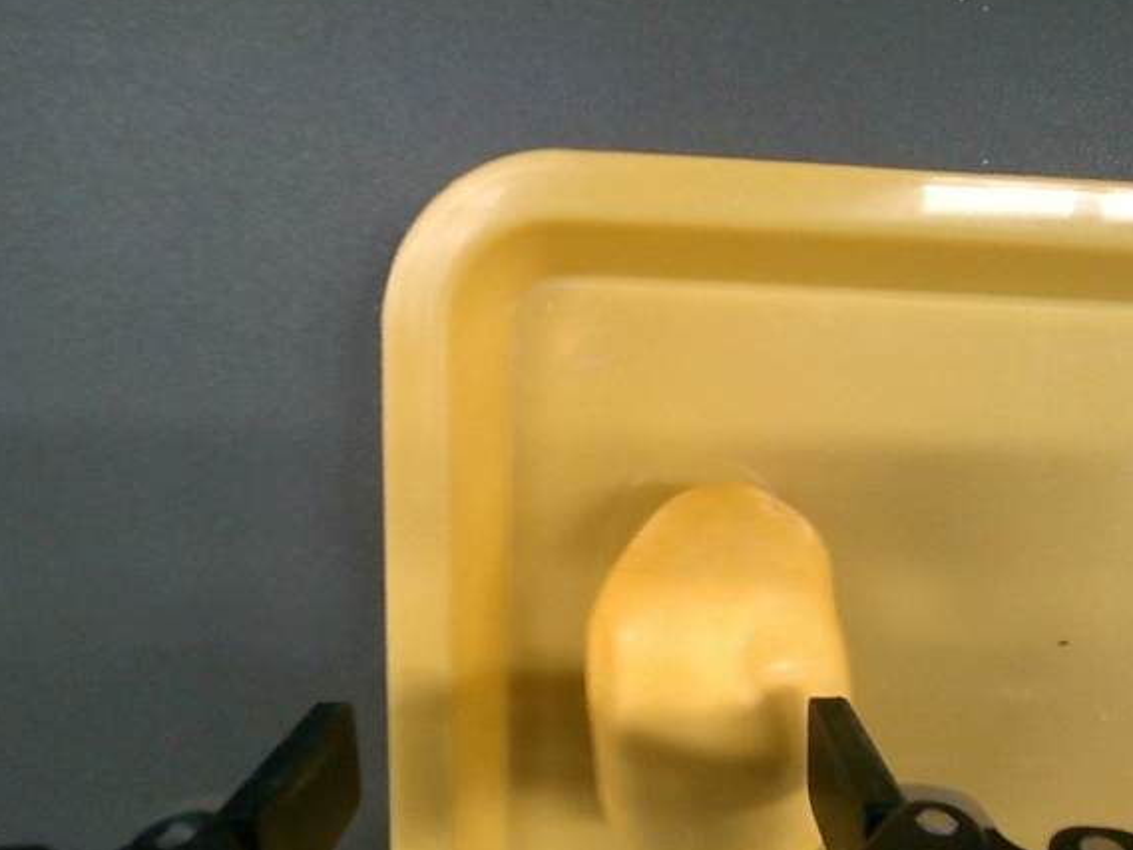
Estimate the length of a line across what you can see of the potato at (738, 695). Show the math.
True size ~ 6.0 cm
Edge pixels: (586, 705), (850, 689)
Size in the image = sqrt((850 - 586)**2 + (705 - 689)**2) = 264 px
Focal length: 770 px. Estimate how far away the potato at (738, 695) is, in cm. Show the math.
Depth = focal length * true size / size in the image = 770 * 6.0 / 264 = 17.5 cm
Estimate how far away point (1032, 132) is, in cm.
19.7
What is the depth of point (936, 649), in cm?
21.5
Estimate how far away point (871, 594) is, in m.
0.211
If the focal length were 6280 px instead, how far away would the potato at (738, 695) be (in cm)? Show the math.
Depth = focal length * true size / size in the image = 6280 * 6.0 / 264 = 142.7 cm
